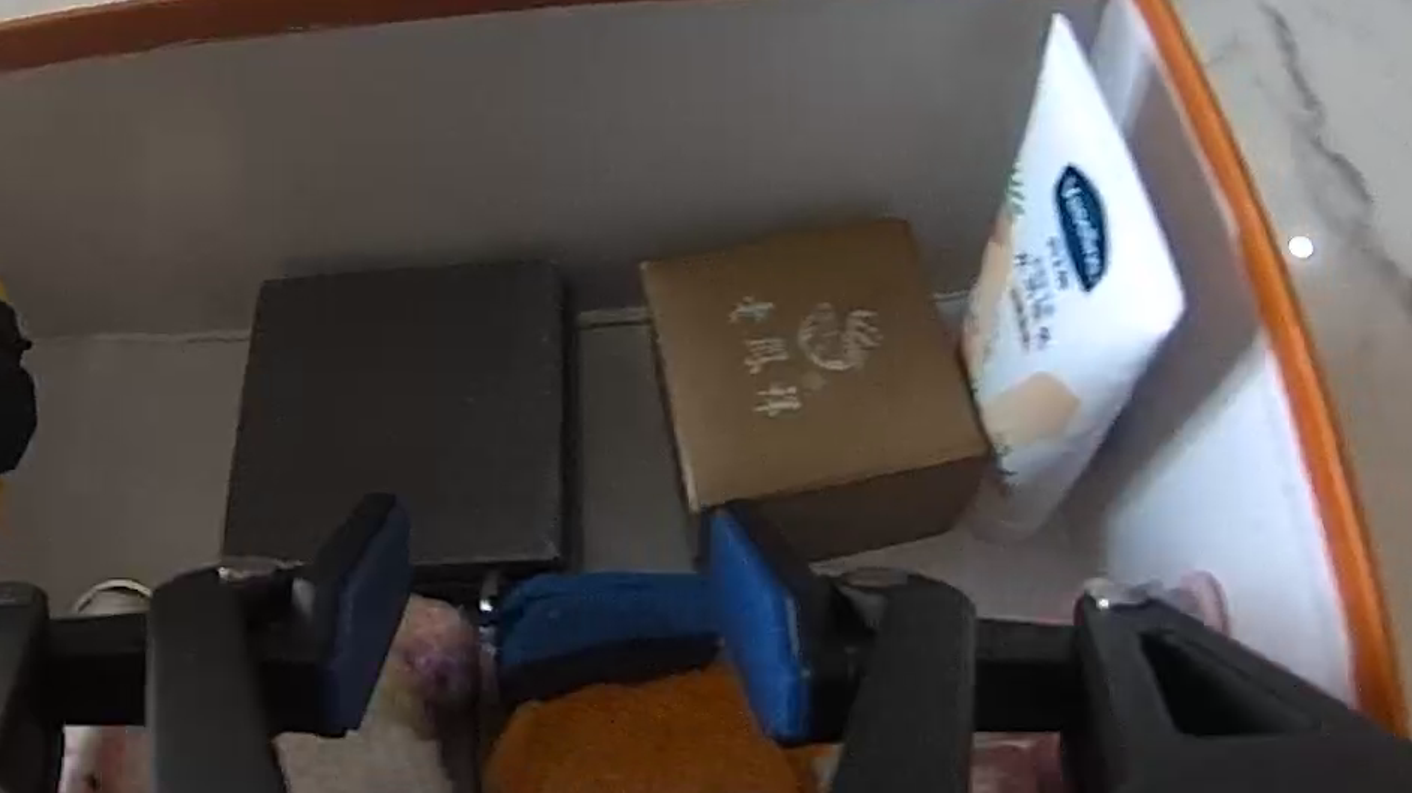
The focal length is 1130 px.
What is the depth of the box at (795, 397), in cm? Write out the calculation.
Physical size ≈ 5.8 cm
Edge pixels: (672, 423), (958, 365)
Size in pixels = √((958 - 672)² + (423 - 365)²) = 292 px
Depth = focal length × physical size / size in pixels = 1130 × 5.8 / 292 = 22.4 cm
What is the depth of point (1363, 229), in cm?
26.2
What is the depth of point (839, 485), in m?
0.20
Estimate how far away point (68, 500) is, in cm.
26.4
